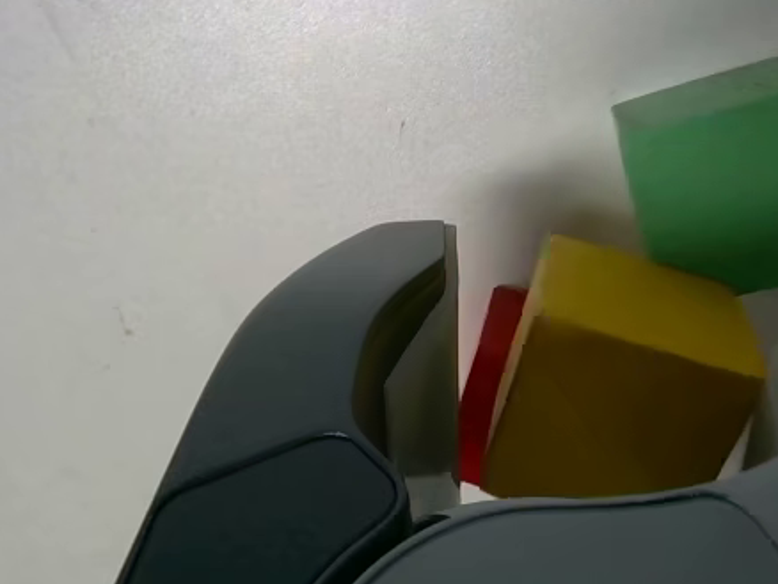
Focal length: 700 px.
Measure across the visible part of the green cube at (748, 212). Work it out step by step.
True size ≈ 4.7 cm
Edge pixels: (718, 75), (765, 288)
Apparent size = √((765 - 718)² + (288 - 75)²) = 218 px
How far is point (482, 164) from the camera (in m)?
0.178
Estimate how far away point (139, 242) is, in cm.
20.9
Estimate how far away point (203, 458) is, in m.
0.076
